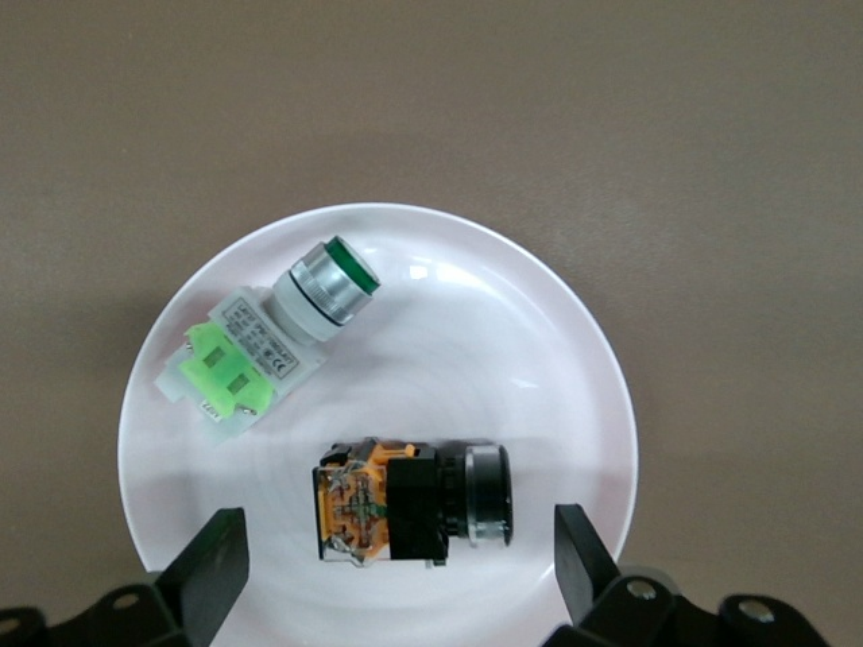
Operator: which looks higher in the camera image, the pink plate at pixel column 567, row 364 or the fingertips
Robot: the pink plate at pixel column 567, row 364
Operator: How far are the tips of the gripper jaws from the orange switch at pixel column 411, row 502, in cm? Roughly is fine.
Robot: 1 centimeter
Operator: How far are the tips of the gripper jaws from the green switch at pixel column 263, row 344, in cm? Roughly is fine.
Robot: 7 centimeters
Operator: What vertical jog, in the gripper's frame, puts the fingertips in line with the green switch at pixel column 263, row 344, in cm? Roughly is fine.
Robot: 5 centimeters up
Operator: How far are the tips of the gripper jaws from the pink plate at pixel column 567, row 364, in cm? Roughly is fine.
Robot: 8 centimeters
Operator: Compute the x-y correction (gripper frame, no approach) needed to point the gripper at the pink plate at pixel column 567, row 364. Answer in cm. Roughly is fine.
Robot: 6 centimeters right, then 4 centimeters up
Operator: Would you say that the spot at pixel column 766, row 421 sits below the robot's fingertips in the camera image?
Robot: no
